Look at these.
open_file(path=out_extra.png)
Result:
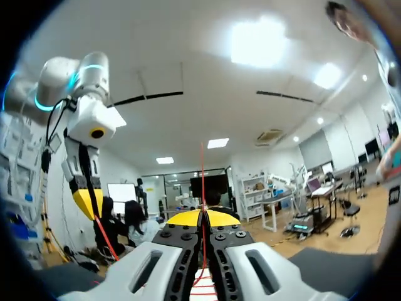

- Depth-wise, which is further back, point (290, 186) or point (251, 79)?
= point (290, 186)
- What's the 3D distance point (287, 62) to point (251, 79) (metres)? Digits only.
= 0.70
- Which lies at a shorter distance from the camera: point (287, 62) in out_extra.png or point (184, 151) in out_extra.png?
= point (287, 62) in out_extra.png
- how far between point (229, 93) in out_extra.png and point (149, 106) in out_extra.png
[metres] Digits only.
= 1.35
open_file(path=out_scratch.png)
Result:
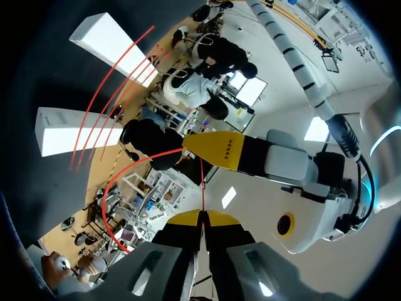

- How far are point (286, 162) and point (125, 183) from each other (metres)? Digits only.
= 3.65
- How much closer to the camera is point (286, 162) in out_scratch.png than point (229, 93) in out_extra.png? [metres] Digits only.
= 1.94
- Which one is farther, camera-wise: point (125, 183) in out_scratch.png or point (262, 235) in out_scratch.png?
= point (125, 183) in out_scratch.png
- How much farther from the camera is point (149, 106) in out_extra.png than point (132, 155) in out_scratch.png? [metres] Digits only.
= 0.75
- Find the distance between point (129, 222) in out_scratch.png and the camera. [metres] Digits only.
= 2.22
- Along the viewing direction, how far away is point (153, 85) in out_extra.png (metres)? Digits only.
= 1.61
